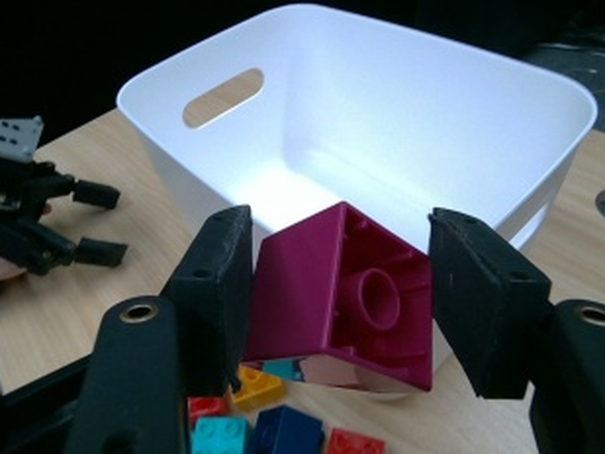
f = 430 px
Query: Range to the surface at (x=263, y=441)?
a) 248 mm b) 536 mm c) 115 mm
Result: a
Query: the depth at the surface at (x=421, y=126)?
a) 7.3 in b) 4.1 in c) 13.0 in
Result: c
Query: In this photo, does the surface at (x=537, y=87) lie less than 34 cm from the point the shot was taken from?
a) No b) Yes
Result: b
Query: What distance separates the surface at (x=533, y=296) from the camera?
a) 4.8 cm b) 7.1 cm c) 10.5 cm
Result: b
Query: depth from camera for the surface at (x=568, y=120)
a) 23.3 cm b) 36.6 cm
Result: a
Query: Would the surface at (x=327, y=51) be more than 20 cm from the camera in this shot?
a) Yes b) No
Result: a
